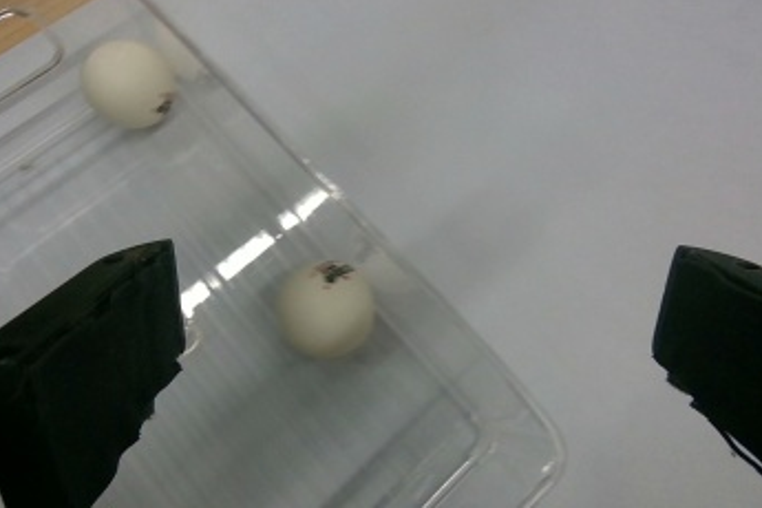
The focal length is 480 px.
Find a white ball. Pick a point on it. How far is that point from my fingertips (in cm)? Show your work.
Where the fingertips would meet: pixel (414, 275), depth ≈ 11.4 cm
White ball: pixel (127, 80), depth ≈ 21.3 cm
Ahead = object depth − fingertip depth = 21.3 − 11.4 = 9.9 cm
Right of the fingertips ≈ -12.0 cm
Down from the fingertips ≈ -8.0 cm
Distance = √(ahead² + right² + down²) = √(9.9² + (-12.0)² + (-8.0)²) = 17.5 cm
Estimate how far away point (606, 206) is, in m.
0.242
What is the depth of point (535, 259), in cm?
23.3
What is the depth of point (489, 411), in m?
0.212
